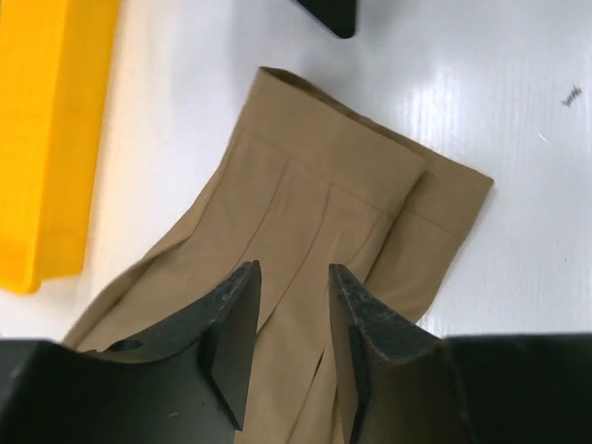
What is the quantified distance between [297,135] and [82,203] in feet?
0.84

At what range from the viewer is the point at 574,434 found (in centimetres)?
2.8

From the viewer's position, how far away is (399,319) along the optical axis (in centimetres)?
8.9

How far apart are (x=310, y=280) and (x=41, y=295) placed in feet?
1.23

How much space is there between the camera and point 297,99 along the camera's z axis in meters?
0.29

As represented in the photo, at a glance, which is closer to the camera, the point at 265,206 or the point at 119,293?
the point at 265,206

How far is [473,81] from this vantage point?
0.834 ft

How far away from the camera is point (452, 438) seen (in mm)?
37

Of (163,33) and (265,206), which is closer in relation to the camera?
(265,206)

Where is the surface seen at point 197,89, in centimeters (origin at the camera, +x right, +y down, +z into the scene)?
(-9.1, -12.2, 36.7)

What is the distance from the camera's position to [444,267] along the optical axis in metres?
0.25

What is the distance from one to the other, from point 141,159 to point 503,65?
328mm

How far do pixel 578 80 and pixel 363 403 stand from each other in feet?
0.81

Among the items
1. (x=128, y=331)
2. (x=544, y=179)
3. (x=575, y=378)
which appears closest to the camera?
(x=575, y=378)

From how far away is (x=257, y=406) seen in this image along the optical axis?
306 millimetres

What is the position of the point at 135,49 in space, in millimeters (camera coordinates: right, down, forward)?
(-165, -177, 408)

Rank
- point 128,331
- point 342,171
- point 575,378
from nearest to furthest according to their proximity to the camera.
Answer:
point 575,378
point 342,171
point 128,331

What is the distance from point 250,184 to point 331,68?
0.357 feet

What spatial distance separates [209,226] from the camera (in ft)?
1.09

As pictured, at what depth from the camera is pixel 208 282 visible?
1.080ft

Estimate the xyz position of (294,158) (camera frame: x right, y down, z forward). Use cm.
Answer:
(-0.1, -4.7, 29.4)

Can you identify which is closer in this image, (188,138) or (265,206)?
(265,206)

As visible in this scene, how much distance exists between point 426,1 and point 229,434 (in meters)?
0.29
